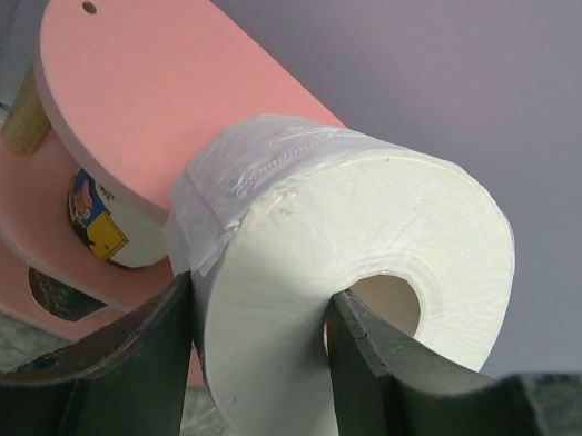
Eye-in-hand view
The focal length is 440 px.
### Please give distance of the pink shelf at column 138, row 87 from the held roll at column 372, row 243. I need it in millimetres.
188

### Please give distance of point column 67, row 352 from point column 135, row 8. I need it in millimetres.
253

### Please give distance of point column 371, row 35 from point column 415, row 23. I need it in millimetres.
40

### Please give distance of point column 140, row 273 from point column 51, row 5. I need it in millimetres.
228

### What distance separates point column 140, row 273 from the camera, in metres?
0.391

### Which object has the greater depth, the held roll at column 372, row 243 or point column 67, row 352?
held roll at column 372, row 243

